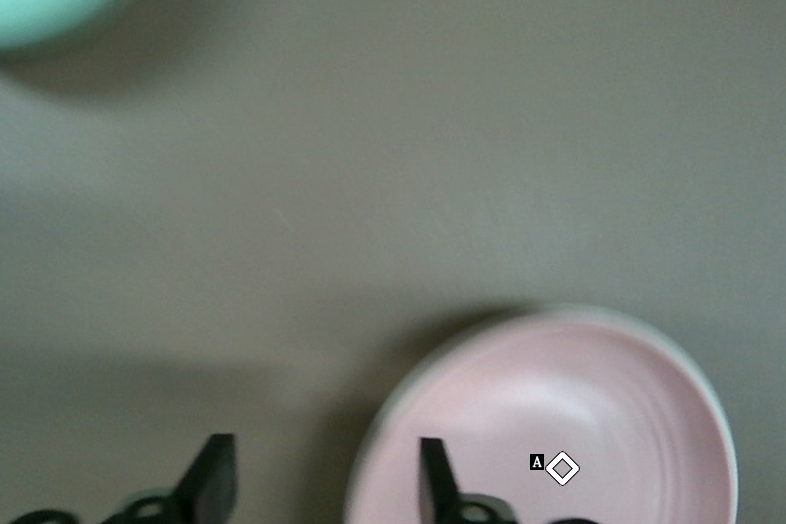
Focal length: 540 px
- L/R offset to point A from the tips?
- right: 4.3 in
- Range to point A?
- 10.2 in
